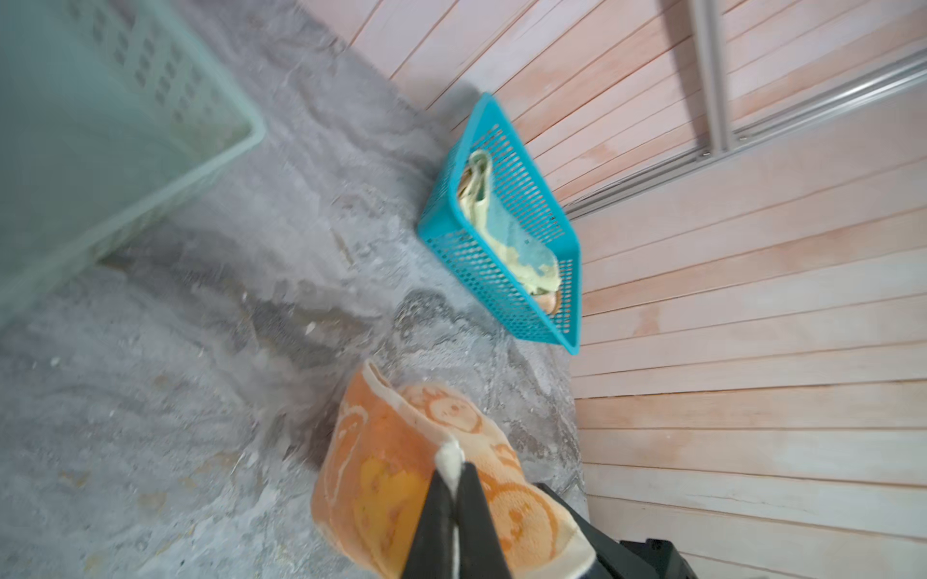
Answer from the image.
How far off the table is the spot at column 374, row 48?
15 mm.
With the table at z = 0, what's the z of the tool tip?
242 mm.
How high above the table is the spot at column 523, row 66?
149 mm.
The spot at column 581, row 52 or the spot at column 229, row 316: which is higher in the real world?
The spot at column 581, row 52.
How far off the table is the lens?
314 mm.
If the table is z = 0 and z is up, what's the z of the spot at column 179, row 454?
0 mm.
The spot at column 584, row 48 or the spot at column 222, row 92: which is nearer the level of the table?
The spot at column 222, row 92.
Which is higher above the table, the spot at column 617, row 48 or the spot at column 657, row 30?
The spot at column 657, row 30.
